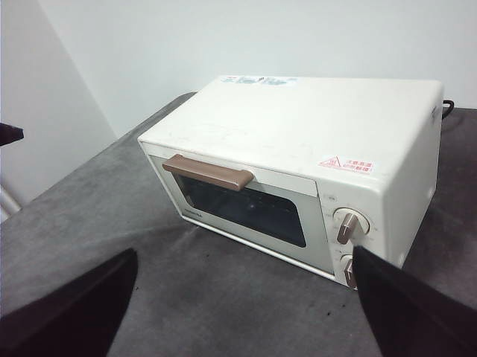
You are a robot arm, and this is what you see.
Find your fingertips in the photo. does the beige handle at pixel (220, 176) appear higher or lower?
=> In the photo, the beige handle at pixel (220, 176) appears higher than the fingertips.
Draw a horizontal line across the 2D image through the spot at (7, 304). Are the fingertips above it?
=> Yes.
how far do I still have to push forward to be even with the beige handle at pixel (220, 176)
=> Counting only the direction the gripper points, the beige handle at pixel (220, 176) is ahead of the jaw tips by 26.1 cm.
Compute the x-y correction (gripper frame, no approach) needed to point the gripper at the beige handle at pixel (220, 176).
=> The alignment correction needed for the beige handle at pixel (220, 176) in the gripper frame is 2.8 cm to the left and 6.8 cm down.
